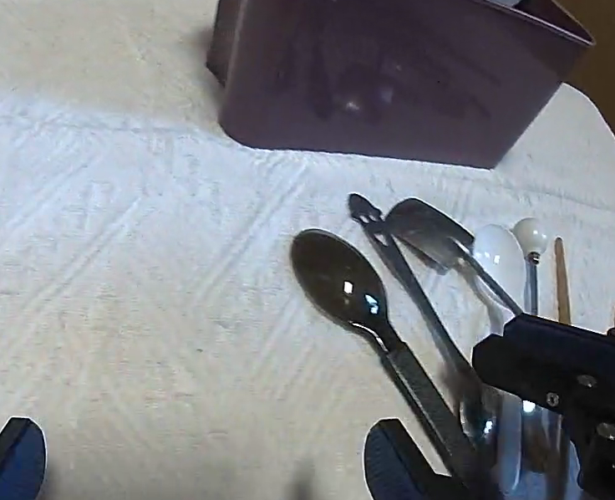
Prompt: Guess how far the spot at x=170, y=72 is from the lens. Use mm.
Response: The depth is 260 mm.

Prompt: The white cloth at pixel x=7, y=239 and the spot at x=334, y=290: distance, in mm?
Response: Just about 133 mm.

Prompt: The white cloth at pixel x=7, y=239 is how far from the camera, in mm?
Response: The white cloth at pixel x=7, y=239 sits about 174 mm away.

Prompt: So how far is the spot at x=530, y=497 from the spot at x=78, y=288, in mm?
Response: They're about 205 mm apart.

